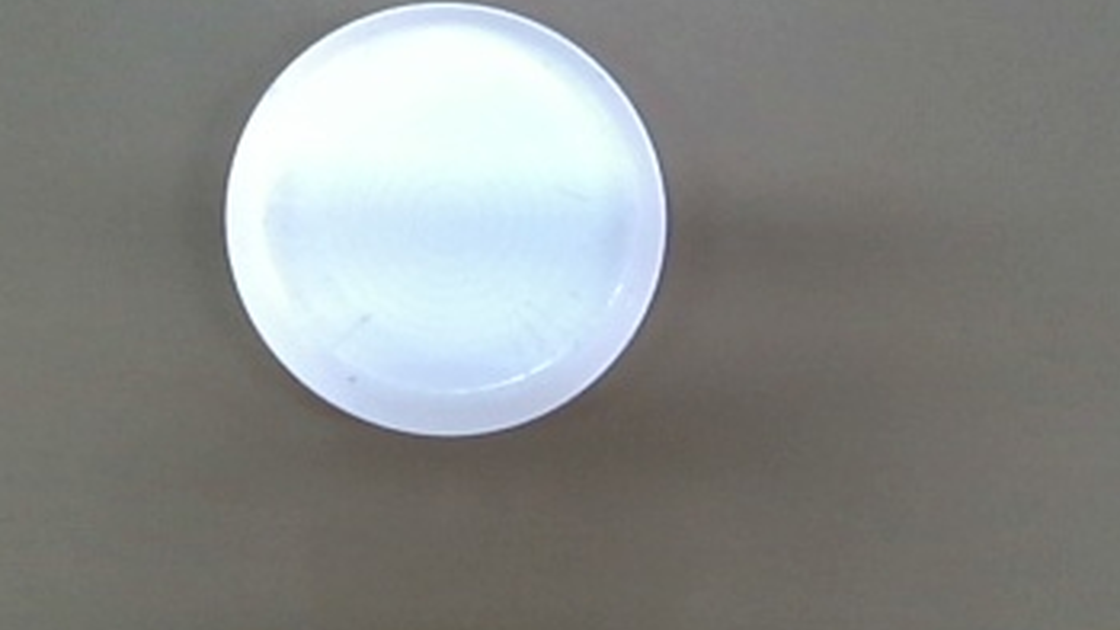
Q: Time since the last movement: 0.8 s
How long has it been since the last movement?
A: 0.8 s
Q: In the real world, how wide is the white plate seen at [446, 215]? (in cm)
A: My estimate is 18.5 centimetres.
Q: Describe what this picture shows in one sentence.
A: An empty, round white plate sits on a plain grey-brown surface.
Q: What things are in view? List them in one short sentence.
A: There is a white plate and a plain grey-brown surface.
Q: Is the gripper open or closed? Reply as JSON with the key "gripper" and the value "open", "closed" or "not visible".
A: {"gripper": "not visible"}
